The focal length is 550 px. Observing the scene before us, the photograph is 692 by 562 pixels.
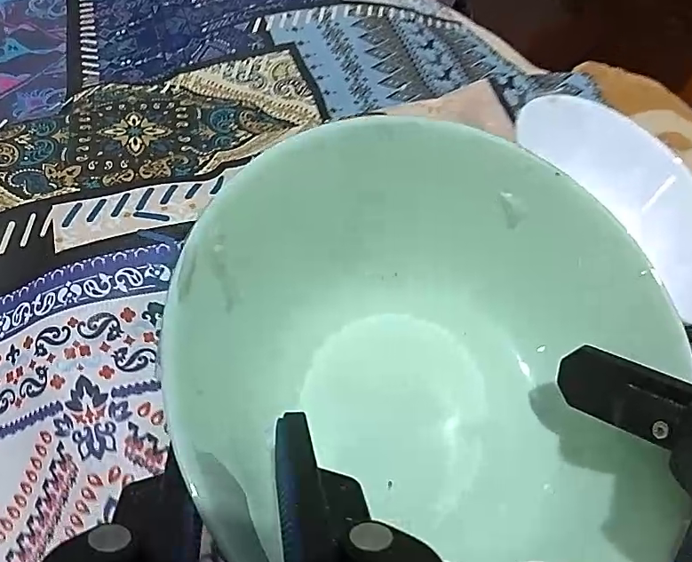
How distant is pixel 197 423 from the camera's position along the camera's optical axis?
3.78 inches

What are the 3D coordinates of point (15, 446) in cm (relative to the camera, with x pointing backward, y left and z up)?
(-15.1, 10.8, -5.6)

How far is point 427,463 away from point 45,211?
6.66 inches

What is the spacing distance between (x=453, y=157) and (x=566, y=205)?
38 mm

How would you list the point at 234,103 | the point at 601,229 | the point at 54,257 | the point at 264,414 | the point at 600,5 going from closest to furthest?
the point at 264,414
the point at 601,229
the point at 54,257
the point at 234,103
the point at 600,5

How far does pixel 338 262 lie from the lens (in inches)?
5.89

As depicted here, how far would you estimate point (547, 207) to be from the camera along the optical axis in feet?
0.516

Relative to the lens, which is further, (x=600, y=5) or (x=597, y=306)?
(x=600, y=5)

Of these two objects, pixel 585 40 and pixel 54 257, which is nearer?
pixel 54 257

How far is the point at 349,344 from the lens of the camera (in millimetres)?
155

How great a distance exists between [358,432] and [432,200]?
0.069 meters

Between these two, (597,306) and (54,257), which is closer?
(597,306)

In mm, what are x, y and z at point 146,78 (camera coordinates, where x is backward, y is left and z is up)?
(-345, 135, 144)

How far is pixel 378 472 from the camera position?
0.142 metres

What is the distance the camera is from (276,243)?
13.2 cm

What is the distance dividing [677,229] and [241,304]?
259mm

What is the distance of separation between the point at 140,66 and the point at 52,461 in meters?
0.302

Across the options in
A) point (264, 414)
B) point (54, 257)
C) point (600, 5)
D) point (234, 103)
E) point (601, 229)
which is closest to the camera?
point (264, 414)

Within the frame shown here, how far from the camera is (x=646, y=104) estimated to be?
0.321 m

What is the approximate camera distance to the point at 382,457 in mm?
144

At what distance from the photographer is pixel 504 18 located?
1.722 metres

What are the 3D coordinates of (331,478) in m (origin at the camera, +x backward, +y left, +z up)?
(-0.094, 0.002, -0.036)

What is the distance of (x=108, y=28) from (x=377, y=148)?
0.342 m
